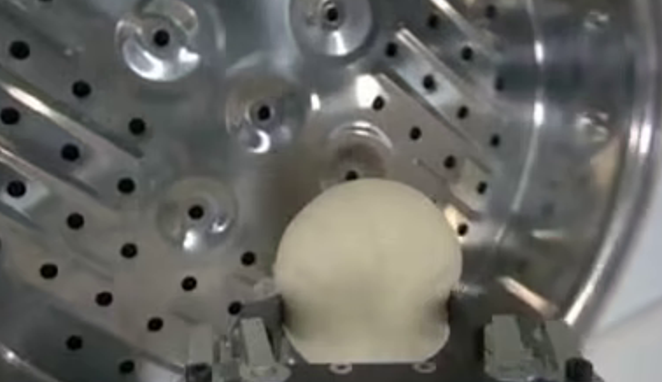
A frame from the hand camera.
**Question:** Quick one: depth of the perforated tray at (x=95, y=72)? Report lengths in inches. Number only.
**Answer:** 9.3

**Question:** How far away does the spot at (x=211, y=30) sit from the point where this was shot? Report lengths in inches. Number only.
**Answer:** 8.8

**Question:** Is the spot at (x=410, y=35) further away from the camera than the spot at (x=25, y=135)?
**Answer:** yes

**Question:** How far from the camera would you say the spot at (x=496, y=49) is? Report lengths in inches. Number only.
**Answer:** 10.4

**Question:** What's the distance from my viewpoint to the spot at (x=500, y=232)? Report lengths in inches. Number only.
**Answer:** 11.0

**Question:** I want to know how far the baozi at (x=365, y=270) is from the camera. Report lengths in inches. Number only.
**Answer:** 9.0

